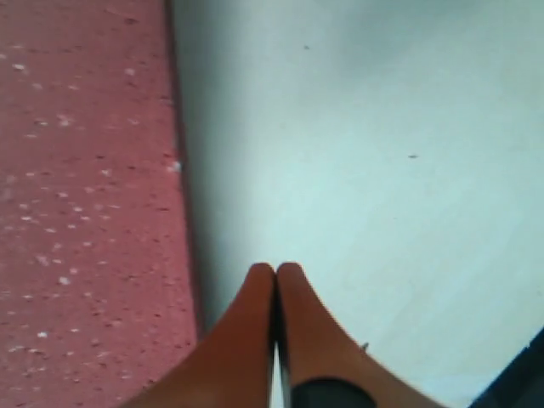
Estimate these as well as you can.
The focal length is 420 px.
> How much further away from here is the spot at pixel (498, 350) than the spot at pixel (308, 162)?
Estimated 2.4 inches.
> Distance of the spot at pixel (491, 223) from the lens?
The depth is 9.4 inches.
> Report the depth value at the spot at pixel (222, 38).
Estimated at 7.4 inches.
